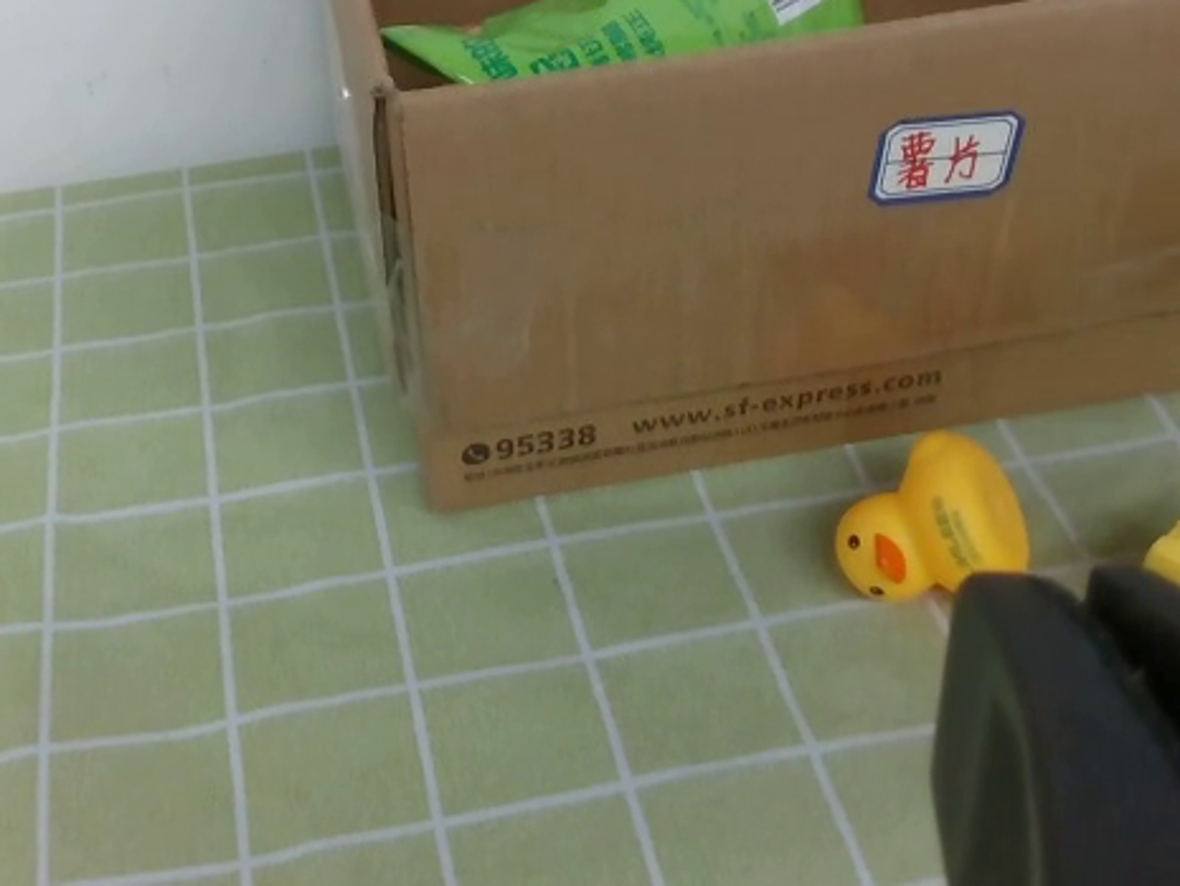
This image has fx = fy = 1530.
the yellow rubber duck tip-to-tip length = 0.050 meters.
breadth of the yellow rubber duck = 0.036 meters.
